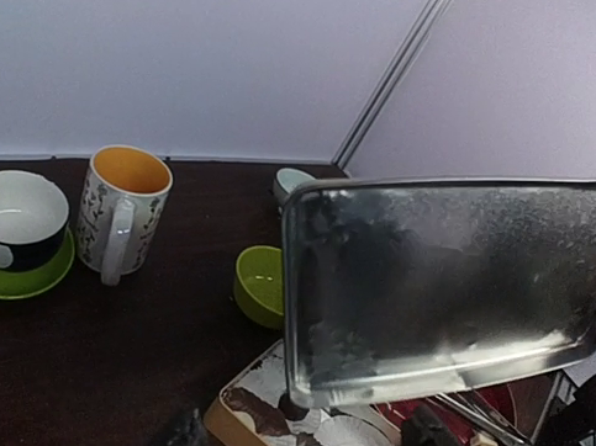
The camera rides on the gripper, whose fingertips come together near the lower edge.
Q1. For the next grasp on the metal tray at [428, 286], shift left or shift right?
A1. Right.

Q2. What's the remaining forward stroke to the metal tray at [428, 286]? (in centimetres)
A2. 8 centimetres.

